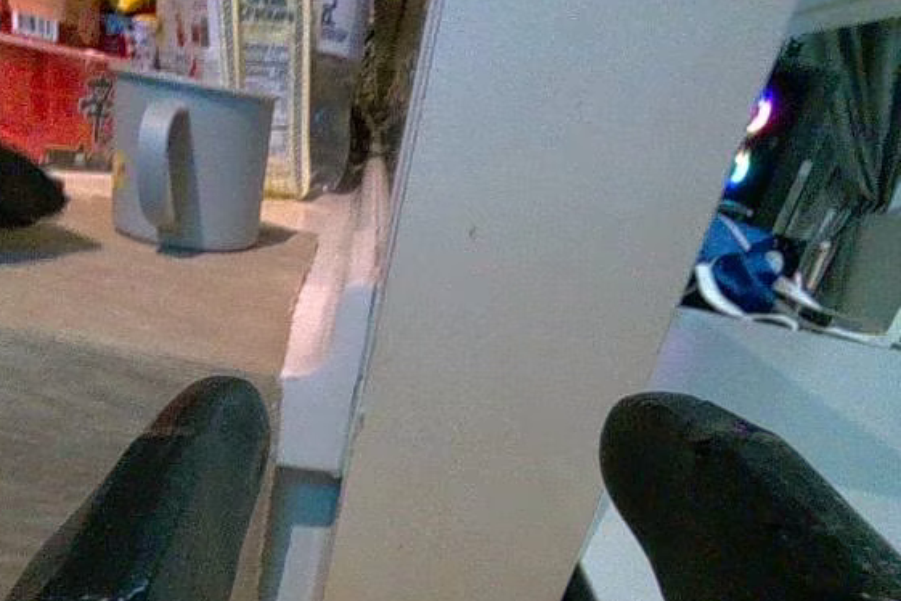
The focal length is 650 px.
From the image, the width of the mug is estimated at 7.2cm.
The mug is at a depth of 29.9cm.
